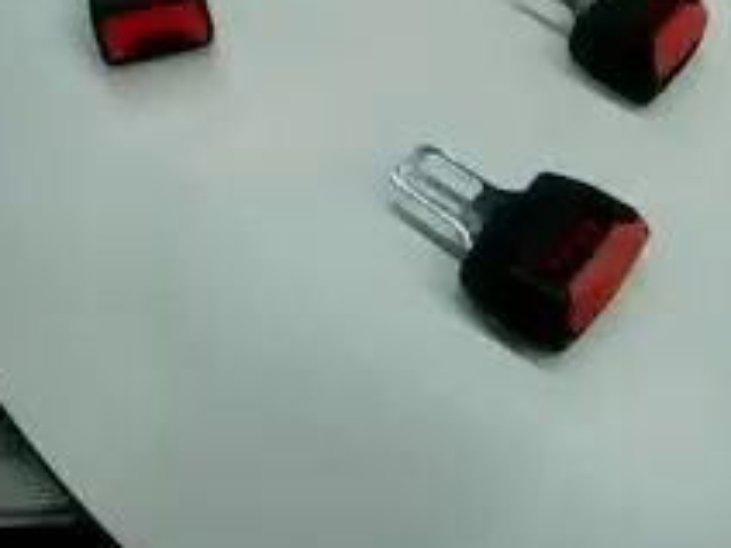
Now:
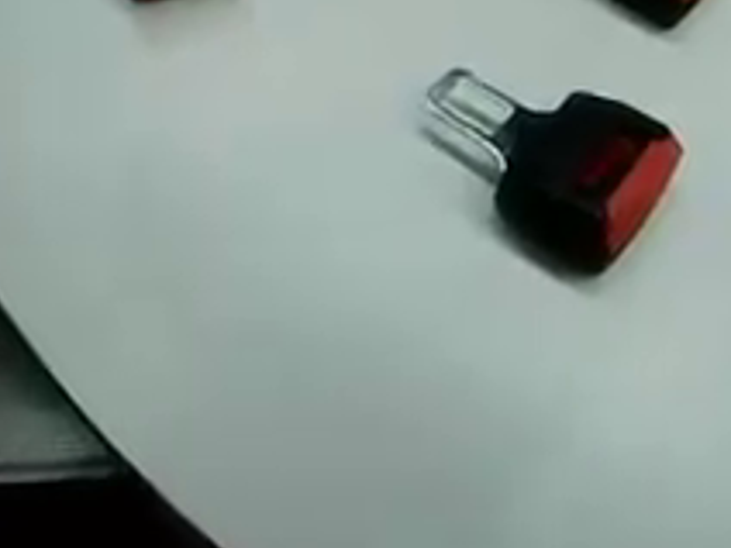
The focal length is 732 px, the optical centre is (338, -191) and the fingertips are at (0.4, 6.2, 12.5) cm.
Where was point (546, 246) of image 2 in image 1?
[509, 324]
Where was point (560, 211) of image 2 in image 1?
[523, 293]
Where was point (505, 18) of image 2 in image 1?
[477, 94]
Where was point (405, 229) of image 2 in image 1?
[373, 301]
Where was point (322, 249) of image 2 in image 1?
[288, 322]
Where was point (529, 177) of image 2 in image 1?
[494, 256]
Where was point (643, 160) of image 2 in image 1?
[607, 243]
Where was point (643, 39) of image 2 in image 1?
[618, 115]
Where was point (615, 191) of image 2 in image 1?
[578, 273]
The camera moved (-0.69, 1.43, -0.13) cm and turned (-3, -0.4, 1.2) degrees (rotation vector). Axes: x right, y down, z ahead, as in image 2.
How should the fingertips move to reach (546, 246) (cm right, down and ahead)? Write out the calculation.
In image 1: (509, 324)
Lens distortion: too large to triangulate
Estimated depth ≈ 20.4 cm
Right of the camera ≈ 6.9 cm
Down from the camera ≈ 14.5 cm
From the fingertips = (right, down, depth) - fingertips = (6.9, 14.5, 20.4) - (0.4, 6.2, 12.5) = (6.5, 8.3, 7.9) cm
If I closed now, would that point be between the fingertips? no
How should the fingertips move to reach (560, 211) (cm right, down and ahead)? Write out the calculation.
In image 1: (523, 293)
Lens distortion: too large to triangulate
Estimated depth ≈ 19.7 cm
Right of the camera ≈ 7.0 cm
Down from the camera ≈ 12.7 cm
From the fingertips = (right, down, depth) - fingertips = (7.0, 12.7, 19.7) - (0.4, 6.2, 12.5) = (6.6, 6.5, 7.2) cm
If I closed now, would that point be between the fingertips? no
